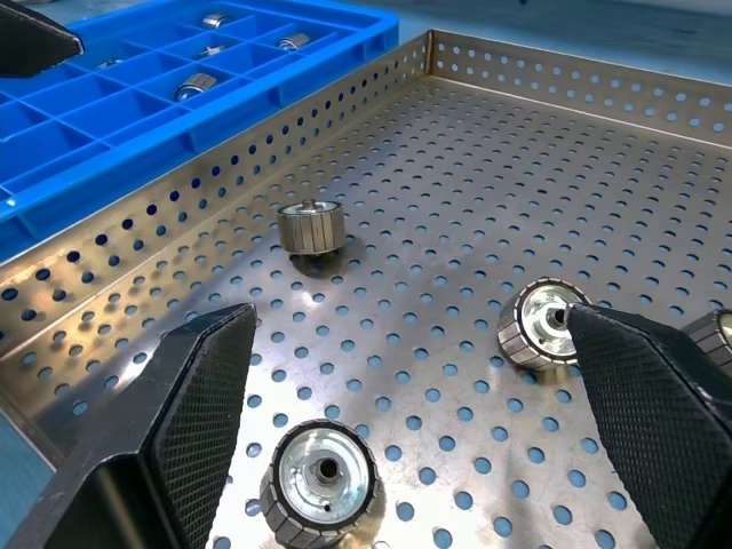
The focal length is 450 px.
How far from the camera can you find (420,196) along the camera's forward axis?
29.7cm

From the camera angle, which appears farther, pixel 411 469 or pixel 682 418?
pixel 411 469

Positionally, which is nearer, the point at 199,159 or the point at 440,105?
the point at 199,159

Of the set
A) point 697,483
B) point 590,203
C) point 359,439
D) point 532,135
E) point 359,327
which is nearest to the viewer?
point 697,483

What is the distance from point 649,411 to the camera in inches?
2.90

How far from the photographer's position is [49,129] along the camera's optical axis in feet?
0.952

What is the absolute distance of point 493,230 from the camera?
0.270m

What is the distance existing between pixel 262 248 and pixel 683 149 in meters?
0.315

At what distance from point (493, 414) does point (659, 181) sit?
0.730ft

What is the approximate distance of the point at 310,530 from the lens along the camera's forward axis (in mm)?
134

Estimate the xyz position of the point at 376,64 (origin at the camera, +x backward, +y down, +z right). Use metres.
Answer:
(-0.360, -0.172, 0.018)

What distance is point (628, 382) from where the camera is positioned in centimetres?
8.0

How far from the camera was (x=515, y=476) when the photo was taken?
17.0 centimetres

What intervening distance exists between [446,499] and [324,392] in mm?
66

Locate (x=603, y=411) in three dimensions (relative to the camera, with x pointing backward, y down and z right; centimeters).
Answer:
(-8.8, 2.7, 4.9)

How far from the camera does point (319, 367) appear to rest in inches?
8.18

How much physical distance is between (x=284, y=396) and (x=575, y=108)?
1.115 feet

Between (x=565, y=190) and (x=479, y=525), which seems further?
(x=565, y=190)

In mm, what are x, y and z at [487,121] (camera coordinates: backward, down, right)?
(-366, -127, 109)

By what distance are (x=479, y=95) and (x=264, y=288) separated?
28.3 cm

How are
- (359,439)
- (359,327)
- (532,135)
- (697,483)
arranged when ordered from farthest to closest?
(532,135) → (359,327) → (359,439) → (697,483)

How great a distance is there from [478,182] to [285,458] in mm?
228

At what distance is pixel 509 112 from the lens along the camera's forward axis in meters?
0.376
